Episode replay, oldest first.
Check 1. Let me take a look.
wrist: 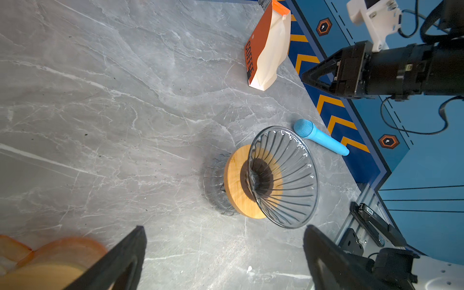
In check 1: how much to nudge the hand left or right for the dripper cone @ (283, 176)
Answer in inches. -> right: 3.4
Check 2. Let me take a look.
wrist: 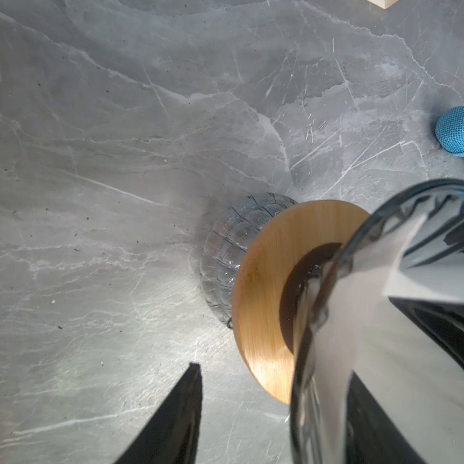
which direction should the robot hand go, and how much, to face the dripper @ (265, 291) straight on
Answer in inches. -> left: 0.0, up: 0.3
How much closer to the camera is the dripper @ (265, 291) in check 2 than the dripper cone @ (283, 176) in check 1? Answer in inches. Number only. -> 4.5
